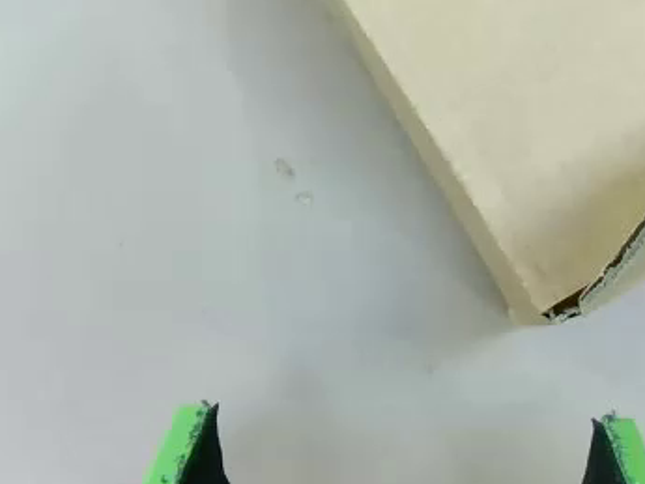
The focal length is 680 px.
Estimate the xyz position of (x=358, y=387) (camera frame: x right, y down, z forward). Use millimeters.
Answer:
(13, 52, 240)

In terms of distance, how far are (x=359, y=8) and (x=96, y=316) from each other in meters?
0.18

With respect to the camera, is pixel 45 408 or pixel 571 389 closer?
pixel 571 389

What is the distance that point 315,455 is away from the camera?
0.24 metres

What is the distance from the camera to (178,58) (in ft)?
0.89

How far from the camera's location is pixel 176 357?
0.26m

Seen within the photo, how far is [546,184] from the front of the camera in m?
0.13

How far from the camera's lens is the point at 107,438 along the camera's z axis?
0.26 meters

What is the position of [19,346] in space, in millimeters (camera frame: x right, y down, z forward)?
(-131, 44, 270)

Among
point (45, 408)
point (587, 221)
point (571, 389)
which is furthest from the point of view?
point (45, 408)

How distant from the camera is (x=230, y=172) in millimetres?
260

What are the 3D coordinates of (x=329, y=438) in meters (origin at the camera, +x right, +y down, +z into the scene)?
(0.002, 0.071, 0.240)

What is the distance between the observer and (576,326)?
22.7 centimetres

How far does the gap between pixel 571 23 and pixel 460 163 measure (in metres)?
0.04

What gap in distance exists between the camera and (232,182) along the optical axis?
0.851 ft

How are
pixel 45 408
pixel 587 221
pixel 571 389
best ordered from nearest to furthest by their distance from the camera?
pixel 587 221 → pixel 571 389 → pixel 45 408

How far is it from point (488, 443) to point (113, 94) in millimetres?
206

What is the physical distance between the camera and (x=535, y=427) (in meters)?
0.23

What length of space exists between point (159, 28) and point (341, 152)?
0.325 feet

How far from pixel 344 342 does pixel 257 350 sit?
3.3 centimetres

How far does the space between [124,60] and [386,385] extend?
0.569ft

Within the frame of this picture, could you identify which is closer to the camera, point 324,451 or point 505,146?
point 505,146

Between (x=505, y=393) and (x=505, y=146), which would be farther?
(x=505, y=393)
